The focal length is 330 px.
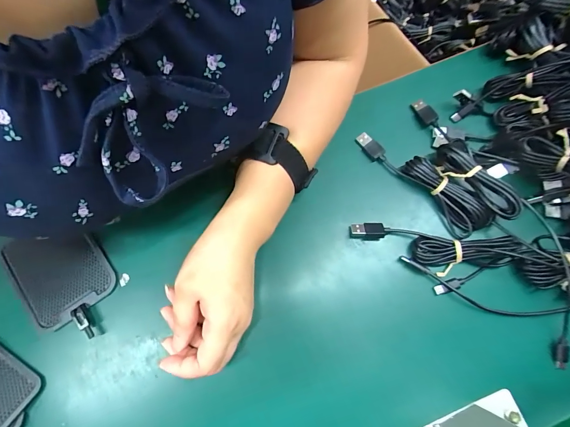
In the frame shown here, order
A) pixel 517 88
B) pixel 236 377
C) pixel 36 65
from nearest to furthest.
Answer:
pixel 36 65 < pixel 517 88 < pixel 236 377

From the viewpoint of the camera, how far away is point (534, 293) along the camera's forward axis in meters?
0.29

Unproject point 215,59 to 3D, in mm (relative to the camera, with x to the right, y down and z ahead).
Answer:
(-39, -87, 188)

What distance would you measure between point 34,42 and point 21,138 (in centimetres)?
4.7

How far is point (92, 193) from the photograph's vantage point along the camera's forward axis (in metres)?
0.20

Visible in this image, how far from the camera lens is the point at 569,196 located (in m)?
0.31

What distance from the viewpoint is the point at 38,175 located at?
0.18 meters

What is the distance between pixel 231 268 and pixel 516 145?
289 mm

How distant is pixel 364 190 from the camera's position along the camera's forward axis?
37.2 centimetres

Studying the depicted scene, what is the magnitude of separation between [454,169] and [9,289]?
425mm

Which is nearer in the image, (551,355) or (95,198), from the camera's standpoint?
(95,198)

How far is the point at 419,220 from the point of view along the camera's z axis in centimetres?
32.6

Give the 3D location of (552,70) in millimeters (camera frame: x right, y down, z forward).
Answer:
(271, -145, 338)

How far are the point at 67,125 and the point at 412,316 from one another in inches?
12.03

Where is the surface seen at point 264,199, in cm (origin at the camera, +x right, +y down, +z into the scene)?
(-1.8, -1.2, 28.0)

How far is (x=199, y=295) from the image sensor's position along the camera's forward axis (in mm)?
245

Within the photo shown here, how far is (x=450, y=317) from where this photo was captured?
303 mm

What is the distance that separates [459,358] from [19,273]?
409mm

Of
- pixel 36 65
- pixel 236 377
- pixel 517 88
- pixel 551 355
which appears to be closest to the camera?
pixel 36 65

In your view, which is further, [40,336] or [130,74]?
[40,336]

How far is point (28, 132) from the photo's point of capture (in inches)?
6.40

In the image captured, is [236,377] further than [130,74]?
Yes
